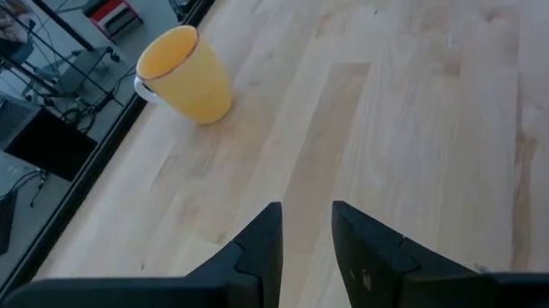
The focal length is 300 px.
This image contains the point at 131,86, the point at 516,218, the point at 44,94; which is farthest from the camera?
the point at 44,94

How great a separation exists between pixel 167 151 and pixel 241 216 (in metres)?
0.168

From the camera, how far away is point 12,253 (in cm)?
188.1

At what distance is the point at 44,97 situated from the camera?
2.776 metres

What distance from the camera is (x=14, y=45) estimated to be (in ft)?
8.443

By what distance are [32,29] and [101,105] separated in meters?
1.105

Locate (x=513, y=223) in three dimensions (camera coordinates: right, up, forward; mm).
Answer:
(176, -51, 212)

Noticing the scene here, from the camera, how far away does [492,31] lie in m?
0.308

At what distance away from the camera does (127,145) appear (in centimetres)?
45.0

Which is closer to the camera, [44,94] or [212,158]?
[212,158]

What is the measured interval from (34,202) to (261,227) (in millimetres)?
2678

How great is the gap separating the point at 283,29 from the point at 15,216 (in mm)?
2558

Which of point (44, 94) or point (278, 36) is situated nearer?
point (278, 36)

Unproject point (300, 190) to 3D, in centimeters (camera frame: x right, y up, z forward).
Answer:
(2.6, -3.7, 29.5)

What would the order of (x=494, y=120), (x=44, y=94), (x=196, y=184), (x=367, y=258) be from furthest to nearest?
(x=44, y=94) > (x=196, y=184) > (x=494, y=120) > (x=367, y=258)

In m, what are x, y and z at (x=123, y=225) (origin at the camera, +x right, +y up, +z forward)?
(-0.188, -0.090, 0.364)

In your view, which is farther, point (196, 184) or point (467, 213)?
point (196, 184)

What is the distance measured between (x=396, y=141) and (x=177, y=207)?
0.825 feet

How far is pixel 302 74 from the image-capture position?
38.5 cm

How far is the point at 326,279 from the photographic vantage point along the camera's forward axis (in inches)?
9.50

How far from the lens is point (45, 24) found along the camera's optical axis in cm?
287.2

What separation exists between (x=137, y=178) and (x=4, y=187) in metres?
2.813

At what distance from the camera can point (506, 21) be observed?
0.308 meters
